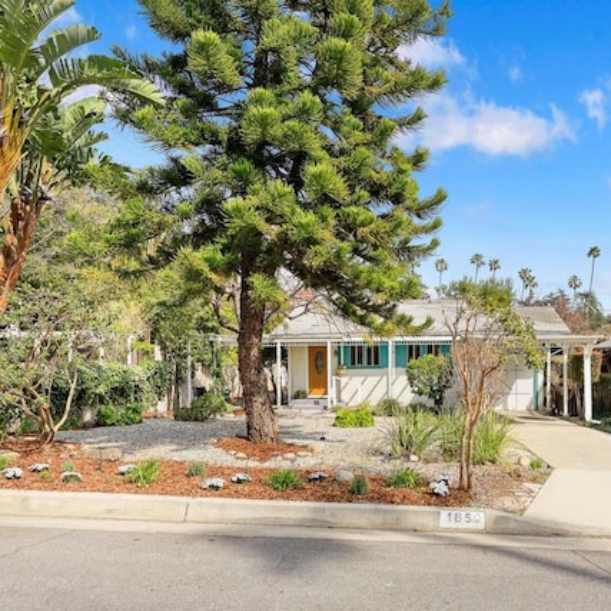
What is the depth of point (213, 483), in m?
6.91
